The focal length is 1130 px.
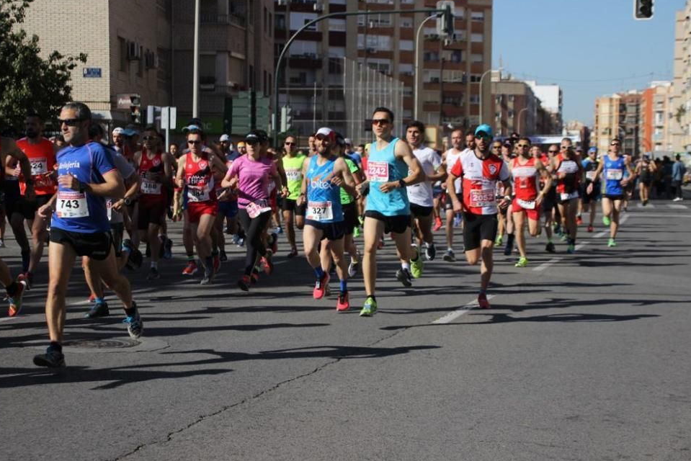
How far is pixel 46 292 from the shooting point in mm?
12607

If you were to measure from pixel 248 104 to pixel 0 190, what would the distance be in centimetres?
2044

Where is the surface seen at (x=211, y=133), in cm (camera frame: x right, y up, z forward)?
(-593, 428, 5009)

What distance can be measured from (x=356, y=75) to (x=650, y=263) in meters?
44.7

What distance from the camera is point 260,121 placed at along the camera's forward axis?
3184 cm

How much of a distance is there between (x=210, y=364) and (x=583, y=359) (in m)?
2.76

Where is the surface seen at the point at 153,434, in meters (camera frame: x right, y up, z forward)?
(-0.98, -1.05, 5.81)

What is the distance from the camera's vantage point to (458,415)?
6353 mm

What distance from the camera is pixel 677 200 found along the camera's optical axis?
52656 mm

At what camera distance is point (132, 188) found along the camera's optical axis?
919 centimetres

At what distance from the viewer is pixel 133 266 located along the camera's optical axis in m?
14.1

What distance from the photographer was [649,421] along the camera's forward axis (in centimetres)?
631

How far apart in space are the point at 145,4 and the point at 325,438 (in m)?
38.9

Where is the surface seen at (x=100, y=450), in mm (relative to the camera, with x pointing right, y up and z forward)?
(-1181, -1061, 5462)

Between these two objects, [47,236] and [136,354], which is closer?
[136,354]

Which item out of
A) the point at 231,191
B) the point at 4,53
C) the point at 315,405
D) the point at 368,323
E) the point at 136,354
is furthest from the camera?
the point at 4,53

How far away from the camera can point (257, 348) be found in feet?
28.7

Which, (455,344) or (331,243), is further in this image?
(331,243)

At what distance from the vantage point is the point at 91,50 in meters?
37.7

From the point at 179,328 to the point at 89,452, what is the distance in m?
4.51

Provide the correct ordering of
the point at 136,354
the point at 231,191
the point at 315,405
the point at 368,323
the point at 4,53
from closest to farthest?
the point at 315,405 → the point at 136,354 → the point at 368,323 → the point at 231,191 → the point at 4,53

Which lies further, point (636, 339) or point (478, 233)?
point (478, 233)

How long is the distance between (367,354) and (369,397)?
1709 mm
